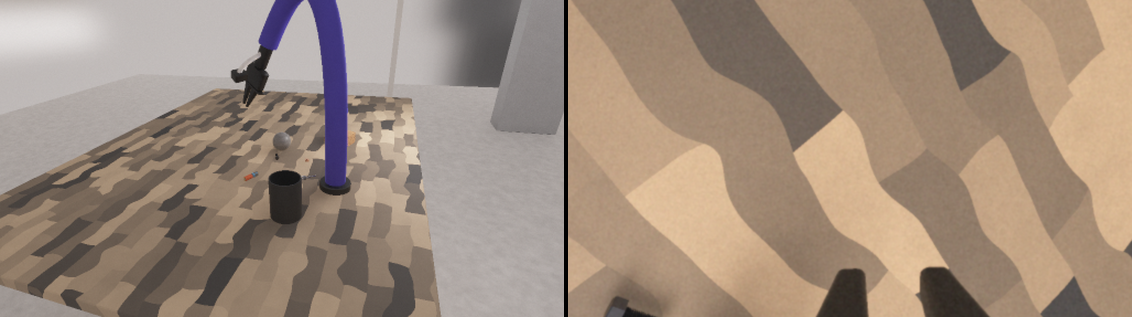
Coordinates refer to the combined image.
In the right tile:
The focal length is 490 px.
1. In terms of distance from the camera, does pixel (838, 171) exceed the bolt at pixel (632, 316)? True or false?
true
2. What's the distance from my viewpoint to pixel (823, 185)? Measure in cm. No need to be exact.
31 centimetres
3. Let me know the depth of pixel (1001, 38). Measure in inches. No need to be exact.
14 inches
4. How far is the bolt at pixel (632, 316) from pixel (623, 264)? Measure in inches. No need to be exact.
1 inch
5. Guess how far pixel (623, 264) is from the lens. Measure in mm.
266 millimetres
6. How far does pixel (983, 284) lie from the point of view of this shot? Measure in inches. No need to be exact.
14 inches
